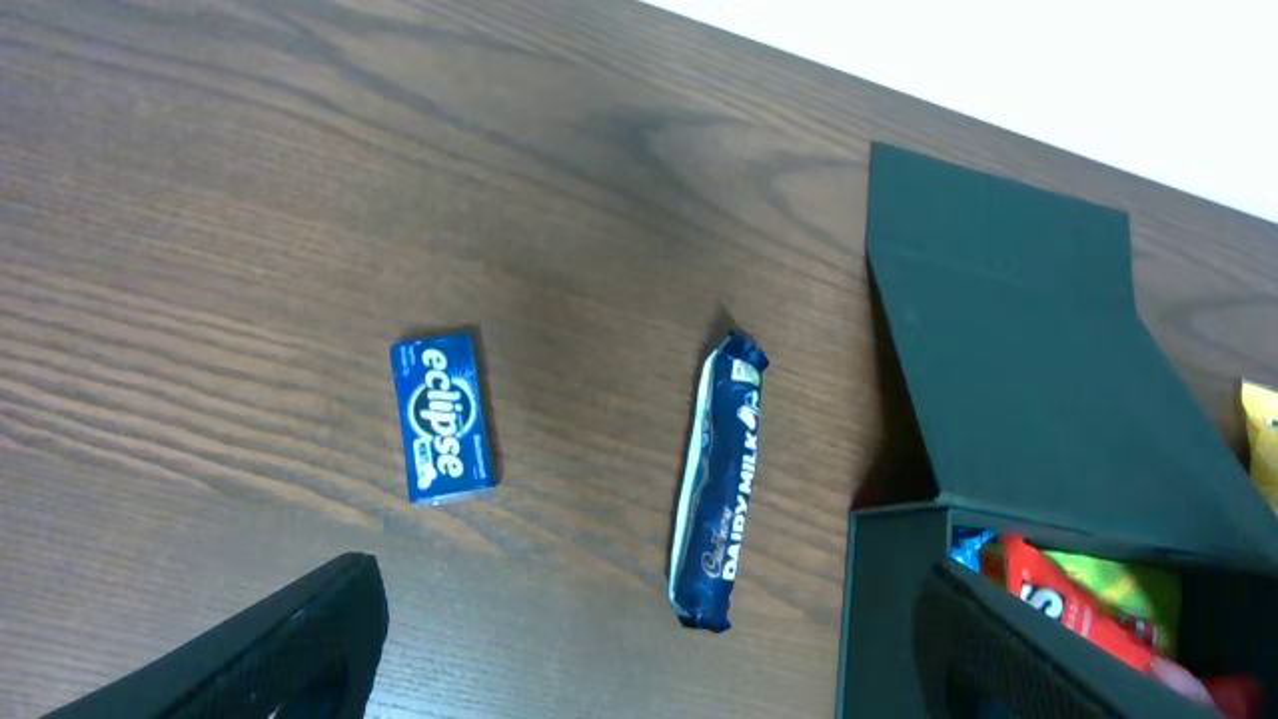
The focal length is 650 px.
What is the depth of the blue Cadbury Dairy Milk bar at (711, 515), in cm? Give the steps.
Physical span ≈ 15.0 cm
Opposite edges: (693, 627), (743, 333)
Span in the image = √((743 − 693)² + (627 − 333)²) = 298 px
Depth = focal length × physical span ÷ span in the image = 650 × 15.0 ÷ 298 = 32.7 cm
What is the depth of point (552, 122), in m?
0.383
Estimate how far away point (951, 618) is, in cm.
8.4
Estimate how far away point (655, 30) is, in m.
0.416
